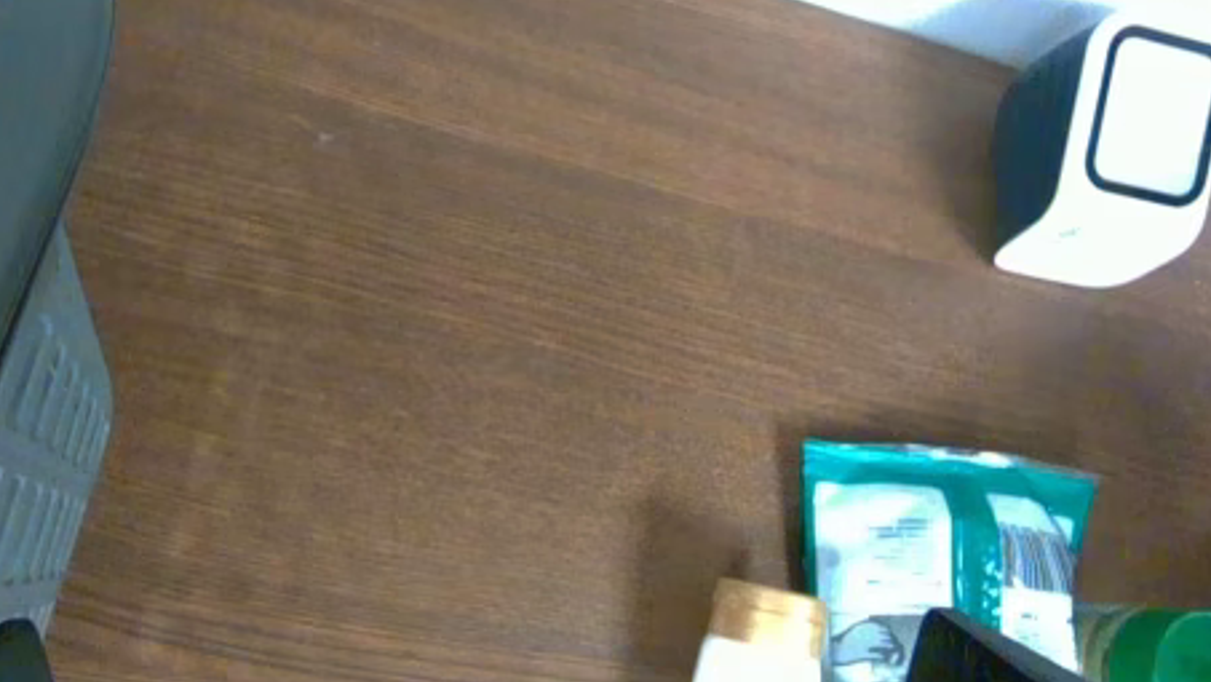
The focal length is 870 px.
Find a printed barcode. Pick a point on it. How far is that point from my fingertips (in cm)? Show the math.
Where the fingertips would meet: pixel (480, 665), depth: about 9.5 cm
Printed barcode: pixel (1033, 552), depth: about 40.2 cm
Forward = object depth - fingertip depth = 40.2 - 9.5 = 30.7 cm
Right of the fingertips: about 25.5 cm
Down from the fingertips: about 5.7 cm
Straight-line distance = sqrt(forward^2 + right^2 + down^2) = sqrt(30.7^2 + 25.5^2 + 5.7^2) = 40.3 cm
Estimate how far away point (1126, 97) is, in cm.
44.7
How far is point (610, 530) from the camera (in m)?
0.416
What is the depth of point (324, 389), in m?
0.405
